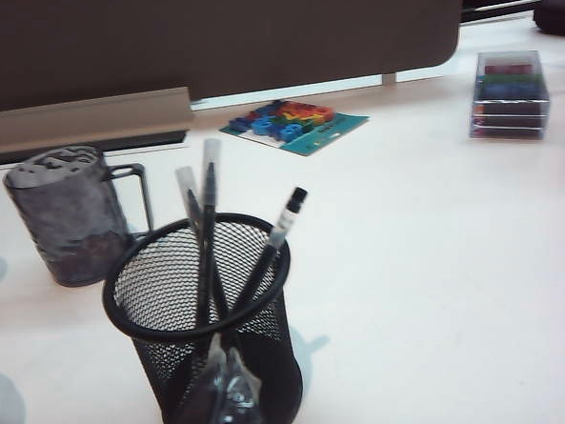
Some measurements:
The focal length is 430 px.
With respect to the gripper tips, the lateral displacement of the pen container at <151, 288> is six centimetres to the left.
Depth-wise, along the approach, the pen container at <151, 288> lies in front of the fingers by eleven centimetres.
